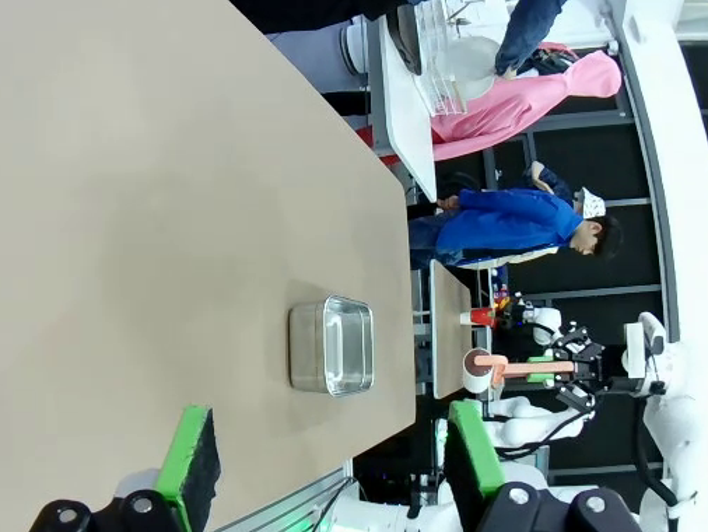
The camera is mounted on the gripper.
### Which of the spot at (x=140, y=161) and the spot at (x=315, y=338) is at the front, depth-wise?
I'd say the spot at (x=140, y=161).

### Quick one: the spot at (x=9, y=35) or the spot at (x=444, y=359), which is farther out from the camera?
the spot at (x=444, y=359)

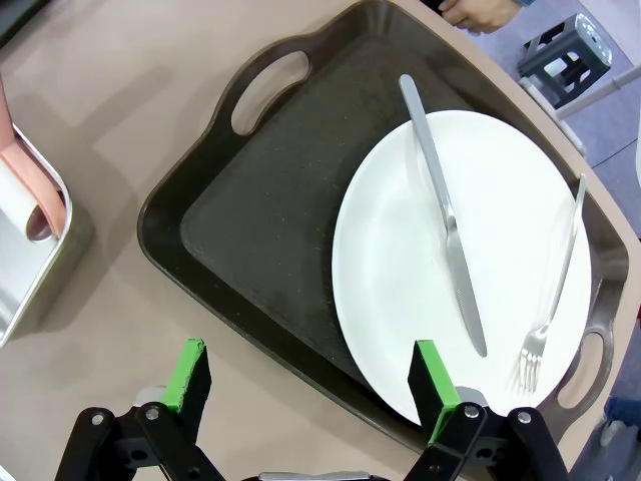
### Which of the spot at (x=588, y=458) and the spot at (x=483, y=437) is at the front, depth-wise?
I'd say the spot at (x=483, y=437).

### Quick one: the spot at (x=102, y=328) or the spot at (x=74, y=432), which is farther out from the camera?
the spot at (x=102, y=328)

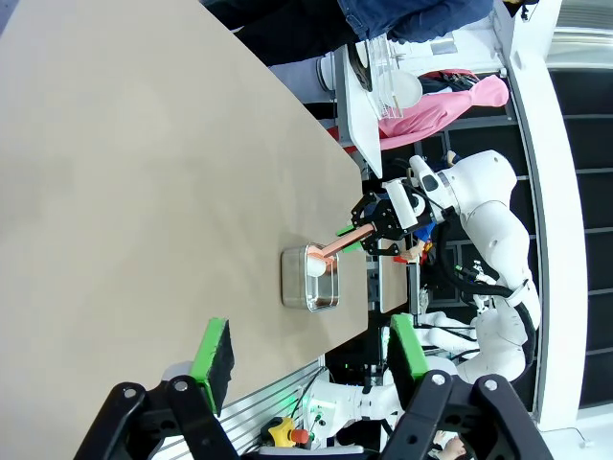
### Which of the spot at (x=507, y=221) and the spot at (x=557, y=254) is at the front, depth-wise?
I'd say the spot at (x=507, y=221).

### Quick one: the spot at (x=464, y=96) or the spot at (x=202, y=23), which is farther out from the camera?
the spot at (x=464, y=96)

